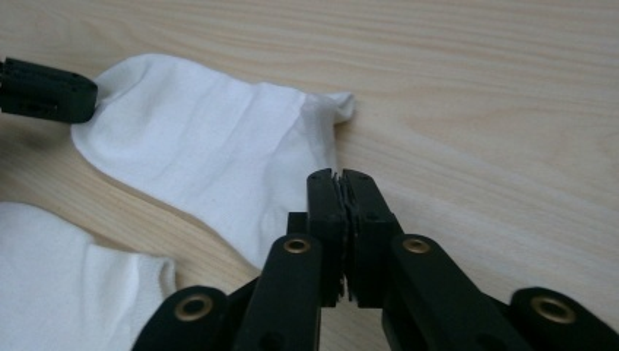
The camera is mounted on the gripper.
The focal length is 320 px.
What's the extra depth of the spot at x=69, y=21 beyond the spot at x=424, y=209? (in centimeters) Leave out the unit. 12.7
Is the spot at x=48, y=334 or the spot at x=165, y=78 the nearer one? spot at x=48, y=334
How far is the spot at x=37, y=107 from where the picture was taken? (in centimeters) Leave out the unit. 16.4
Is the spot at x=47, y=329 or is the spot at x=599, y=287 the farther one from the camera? spot at x=47, y=329
